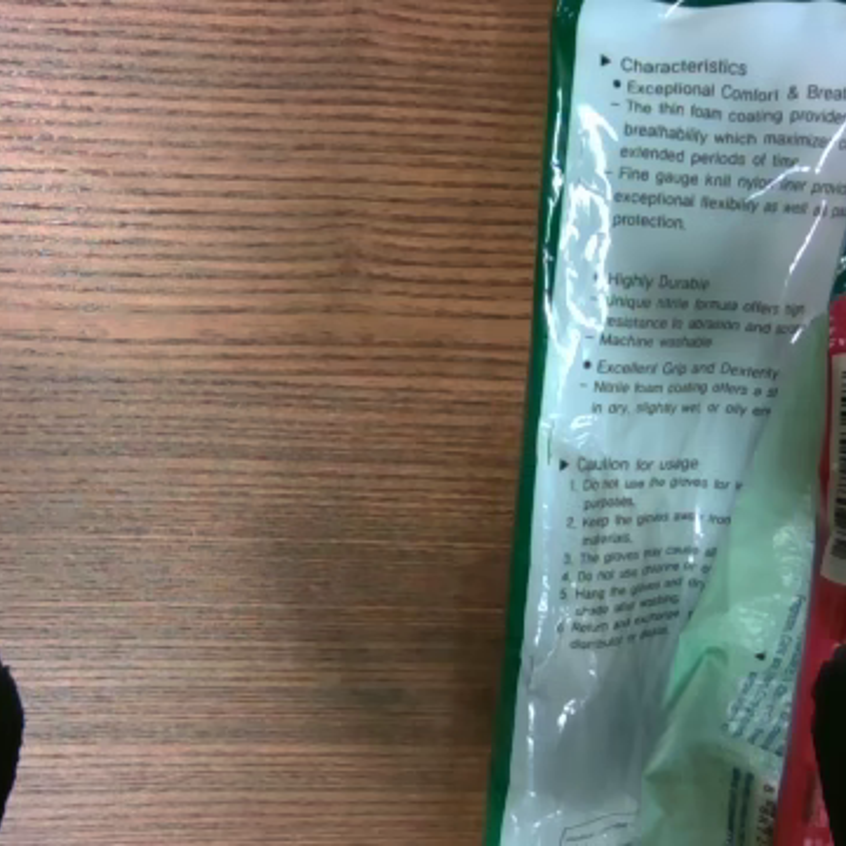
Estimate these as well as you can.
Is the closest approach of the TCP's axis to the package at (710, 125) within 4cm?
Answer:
No.
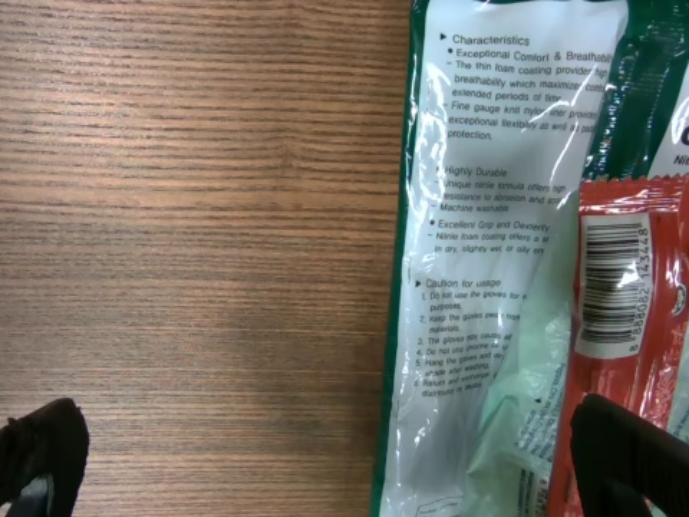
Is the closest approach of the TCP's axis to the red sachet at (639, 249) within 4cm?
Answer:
No.
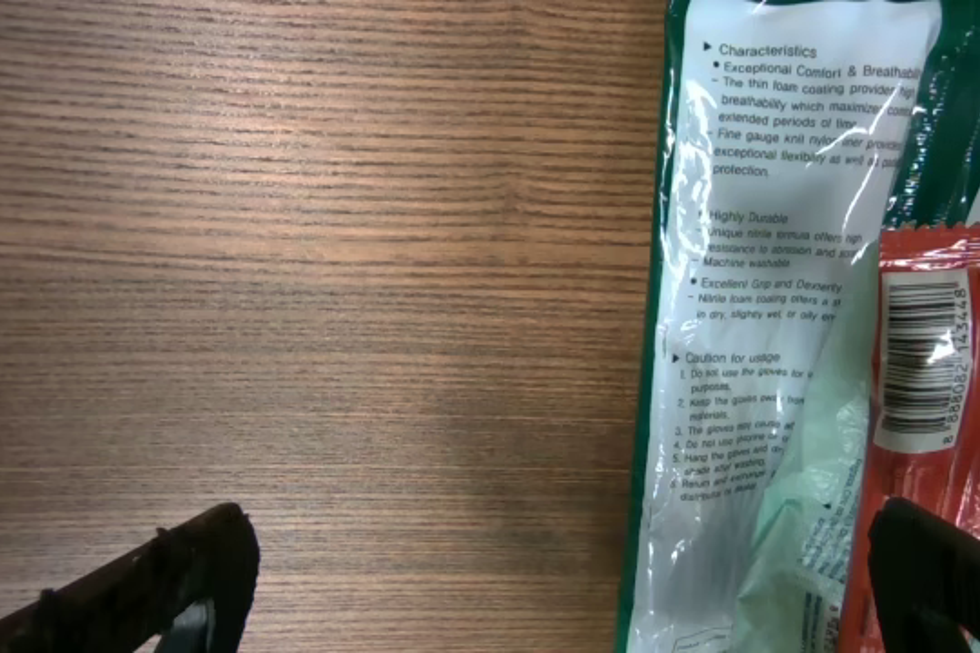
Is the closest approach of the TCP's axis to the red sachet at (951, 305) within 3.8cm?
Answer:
No.
